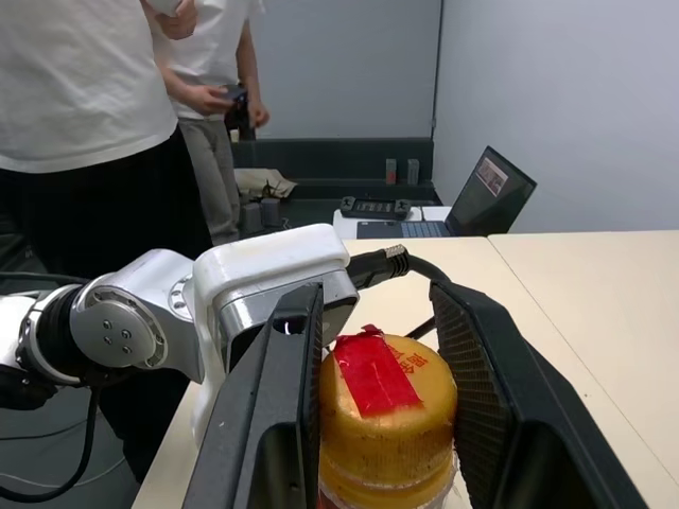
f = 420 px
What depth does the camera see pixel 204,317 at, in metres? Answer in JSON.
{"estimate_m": 0.125}
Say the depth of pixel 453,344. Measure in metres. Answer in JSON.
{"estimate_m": 0.087}
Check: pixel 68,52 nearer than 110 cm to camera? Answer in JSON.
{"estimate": true}
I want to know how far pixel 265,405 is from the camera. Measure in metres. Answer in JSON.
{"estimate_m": 0.062}
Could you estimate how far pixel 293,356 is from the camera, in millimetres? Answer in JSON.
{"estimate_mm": 69}
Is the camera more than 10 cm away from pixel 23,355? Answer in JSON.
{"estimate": true}
